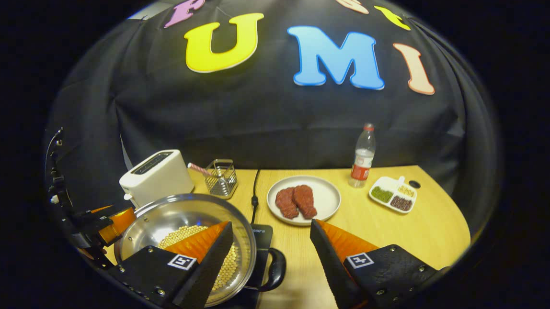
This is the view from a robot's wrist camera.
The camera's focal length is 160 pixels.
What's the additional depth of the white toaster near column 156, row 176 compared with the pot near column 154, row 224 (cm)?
7
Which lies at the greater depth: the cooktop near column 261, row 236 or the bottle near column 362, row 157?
bottle
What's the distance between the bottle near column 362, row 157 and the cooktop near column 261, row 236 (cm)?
36
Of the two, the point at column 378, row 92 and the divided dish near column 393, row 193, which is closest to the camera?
divided dish near column 393, row 193
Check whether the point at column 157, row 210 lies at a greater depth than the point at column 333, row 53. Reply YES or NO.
NO.
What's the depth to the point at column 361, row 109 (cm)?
47
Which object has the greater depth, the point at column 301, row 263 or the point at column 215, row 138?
point at column 215, row 138
